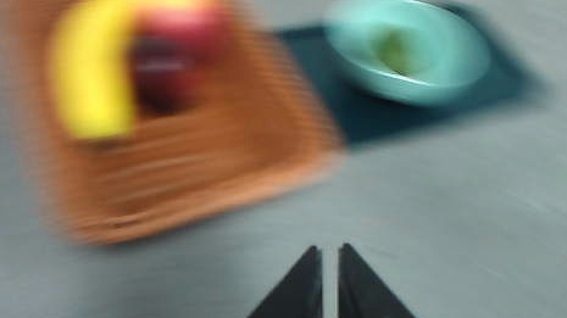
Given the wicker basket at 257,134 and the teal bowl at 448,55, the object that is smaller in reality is the teal bowl.
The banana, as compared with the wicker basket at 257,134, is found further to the left in the image.
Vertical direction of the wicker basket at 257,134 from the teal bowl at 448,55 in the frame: down
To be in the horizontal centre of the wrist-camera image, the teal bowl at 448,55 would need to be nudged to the left.
